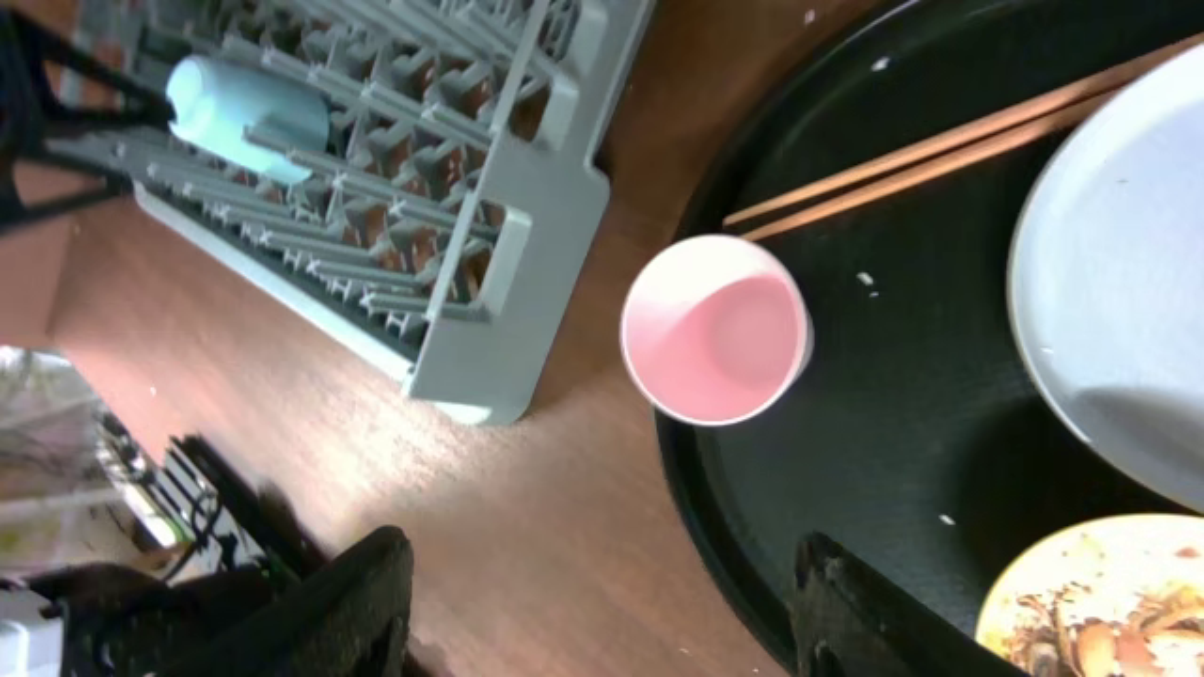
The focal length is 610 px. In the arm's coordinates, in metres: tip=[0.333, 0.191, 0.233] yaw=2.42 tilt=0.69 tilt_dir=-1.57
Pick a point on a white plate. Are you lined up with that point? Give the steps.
White plate: at (1105, 275)
Spot straight below the gripper: (828, 438)
Error right in the picture ≈ 0.112 m
Error up in the picture ≈ 0.075 m
Picture right, in the arm's axes = (cos(yaw), sin(yaw)) = (cos(2.42), sin(2.42)) = (-0.751, 0.661)
Picture up, in the arm's axes = (-sin(yaw), cos(yaw)) = (-0.661, -0.751)
Move = error right × picture right + error up × picture up = 0.112 × (-0.751, 0.661) + 0.075 × (-0.661, -0.751) = (-0.134, 0.018) m
Target = tip + move = (0.333, 0.191) + (-0.134, 0.018) = (0.199, 0.209) m
Length of the move = √((-0.134)² + 0.018²) = 0.135 m
Lined up (within 0.02 m)? 0.135 ≥ 0.02, so no
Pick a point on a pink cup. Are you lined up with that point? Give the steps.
Pink cup: at (717, 322)
Spot straight below the gripper: (828, 438)
Error right in the picture ≈ -0.040 m
Error up in the picture ≈ 0.056 m
Picture right, in the arm's axes = (cos(yaw), sin(yaw)) = (cos(2.42), sin(2.42)) = (-0.751, 0.661)
Picture up, in the arm's axes = (-sin(yaw), cos(yaw)) = (-0.661, -0.751)
Move = error right × picture right + error up × picture up = -0.040 × (-0.751, 0.661) + 0.056 × (-0.661, -0.751) = (-0.007, -0.068) m
Target = tip + move = (0.333, 0.191) + (-0.007, -0.068) = (0.326, 0.123) m
Length of the move = √((-0.007)² + (-0.068)²) = 0.068 m
Lined up (within 0.02 m)? 0.068 ≥ 0.02, so no
